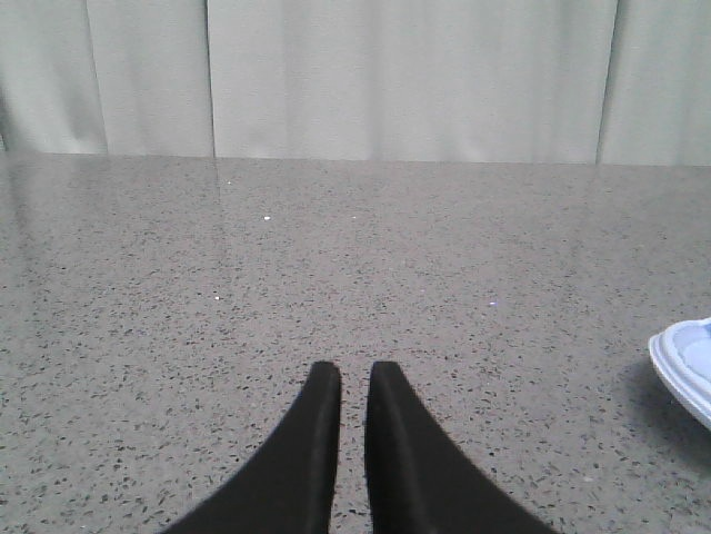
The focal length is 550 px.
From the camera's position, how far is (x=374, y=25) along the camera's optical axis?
585 mm

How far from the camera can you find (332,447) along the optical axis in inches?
3.21

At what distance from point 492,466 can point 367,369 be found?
0.076m

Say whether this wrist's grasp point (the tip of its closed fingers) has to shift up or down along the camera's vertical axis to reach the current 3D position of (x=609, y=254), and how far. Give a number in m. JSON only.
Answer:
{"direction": "up", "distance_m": 0.026}

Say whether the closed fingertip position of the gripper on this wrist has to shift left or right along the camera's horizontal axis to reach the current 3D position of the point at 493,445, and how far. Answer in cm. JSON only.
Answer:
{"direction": "right", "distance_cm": 5.6}

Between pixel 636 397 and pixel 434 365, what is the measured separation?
3.60 inches

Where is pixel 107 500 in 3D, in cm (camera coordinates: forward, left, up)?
(19.6, 8.8, -9.0)

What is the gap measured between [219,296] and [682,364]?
24.0 cm

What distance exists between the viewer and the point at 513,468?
8.35 inches

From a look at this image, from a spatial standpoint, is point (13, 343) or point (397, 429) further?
point (13, 343)

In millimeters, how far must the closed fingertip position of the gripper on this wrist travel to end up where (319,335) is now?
179

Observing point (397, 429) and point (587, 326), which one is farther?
point (587, 326)

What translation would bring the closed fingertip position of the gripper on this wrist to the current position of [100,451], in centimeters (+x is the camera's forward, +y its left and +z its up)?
(10.1, 10.0, -4.8)

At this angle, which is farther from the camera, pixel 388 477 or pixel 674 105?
pixel 674 105

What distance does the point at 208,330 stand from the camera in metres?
0.295

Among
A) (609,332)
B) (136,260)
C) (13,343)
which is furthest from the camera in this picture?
(136,260)

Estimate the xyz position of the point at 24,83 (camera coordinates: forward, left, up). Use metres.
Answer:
(0.607, 0.364, 0.177)

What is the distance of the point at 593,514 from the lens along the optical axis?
19.4cm

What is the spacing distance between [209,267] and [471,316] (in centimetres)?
17.5

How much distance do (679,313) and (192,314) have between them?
0.927ft

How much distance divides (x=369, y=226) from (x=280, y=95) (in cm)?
23.7

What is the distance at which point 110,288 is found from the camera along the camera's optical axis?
338 mm

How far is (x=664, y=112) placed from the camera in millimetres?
616

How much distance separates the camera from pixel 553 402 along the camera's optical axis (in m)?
0.249

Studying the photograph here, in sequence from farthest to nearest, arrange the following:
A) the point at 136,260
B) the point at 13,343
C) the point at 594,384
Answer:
1. the point at 136,260
2. the point at 13,343
3. the point at 594,384

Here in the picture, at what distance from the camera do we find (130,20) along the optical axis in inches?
22.54

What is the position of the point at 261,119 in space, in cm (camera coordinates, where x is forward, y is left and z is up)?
(61.1, 10.5, 14.0)
